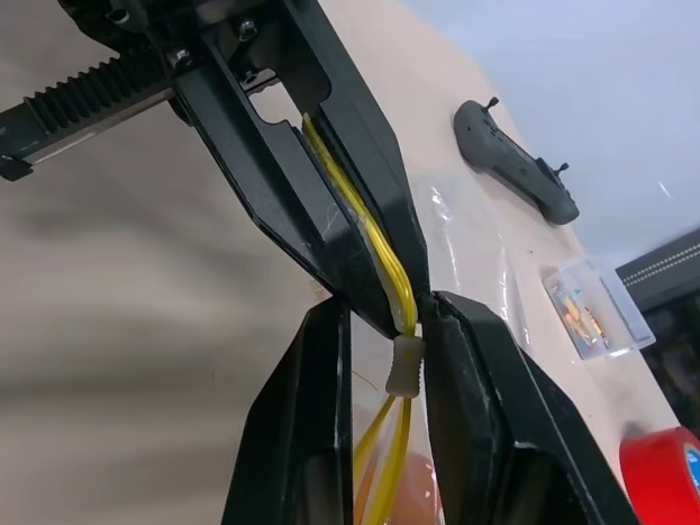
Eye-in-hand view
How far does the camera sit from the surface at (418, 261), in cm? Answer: 9.9 cm
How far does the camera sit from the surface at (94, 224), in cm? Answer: 14.1 cm
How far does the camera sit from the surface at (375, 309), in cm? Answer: 9.5 cm
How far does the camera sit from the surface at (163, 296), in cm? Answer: 14.6 cm
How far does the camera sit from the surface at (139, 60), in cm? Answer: 10.3 cm
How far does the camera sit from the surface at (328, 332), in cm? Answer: 7.8 cm
